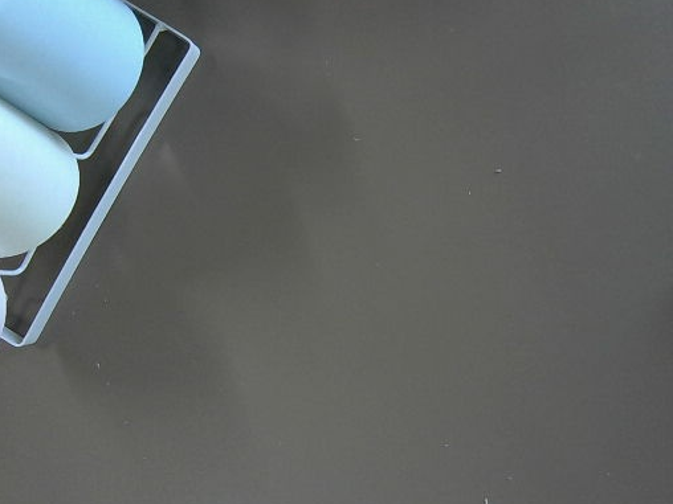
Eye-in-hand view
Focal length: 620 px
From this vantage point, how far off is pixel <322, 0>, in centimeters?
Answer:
39.2
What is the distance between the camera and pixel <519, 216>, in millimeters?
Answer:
375
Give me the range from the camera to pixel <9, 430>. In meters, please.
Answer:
0.416
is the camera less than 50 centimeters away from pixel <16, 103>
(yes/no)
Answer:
yes
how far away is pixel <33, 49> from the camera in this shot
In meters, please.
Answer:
0.275
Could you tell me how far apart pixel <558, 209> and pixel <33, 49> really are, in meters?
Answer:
0.292
